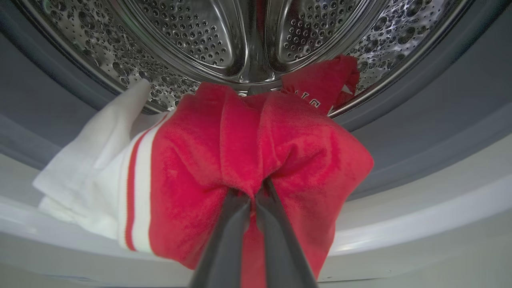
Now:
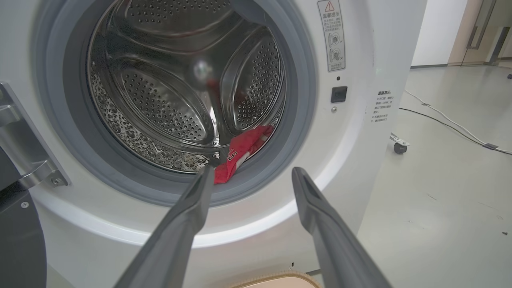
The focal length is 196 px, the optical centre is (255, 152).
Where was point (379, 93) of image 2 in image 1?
out of view
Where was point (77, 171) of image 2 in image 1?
out of view
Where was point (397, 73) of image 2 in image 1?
out of view
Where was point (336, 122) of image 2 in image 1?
out of view
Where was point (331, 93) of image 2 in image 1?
out of view
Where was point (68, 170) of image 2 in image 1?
out of view
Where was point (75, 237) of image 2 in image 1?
out of view
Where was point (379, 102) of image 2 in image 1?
out of view
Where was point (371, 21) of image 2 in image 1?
out of view
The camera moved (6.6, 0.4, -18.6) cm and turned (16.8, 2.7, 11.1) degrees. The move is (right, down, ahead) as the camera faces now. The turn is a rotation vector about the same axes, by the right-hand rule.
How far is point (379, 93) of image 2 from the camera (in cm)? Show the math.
In image 1: out of view, so can't triangulate
Estimated depth ≈ 24.7 cm
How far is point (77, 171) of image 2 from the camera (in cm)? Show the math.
In image 1: out of view, so can't triangulate
Estimated depth ≈ 24.6 cm
